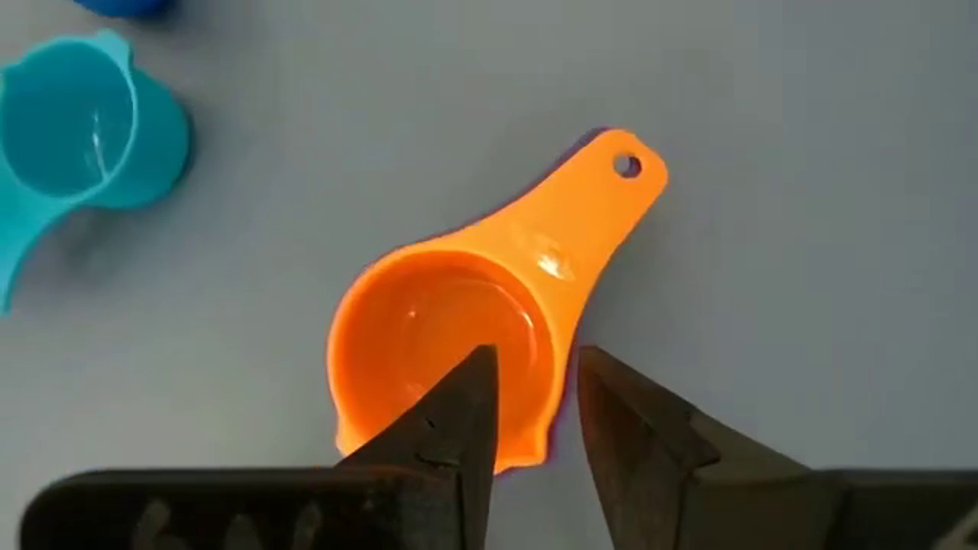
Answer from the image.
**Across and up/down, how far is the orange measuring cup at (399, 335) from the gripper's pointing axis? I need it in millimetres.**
46 millimeters left, 29 millimeters down.

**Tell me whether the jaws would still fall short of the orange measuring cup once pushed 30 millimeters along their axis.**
Yes.

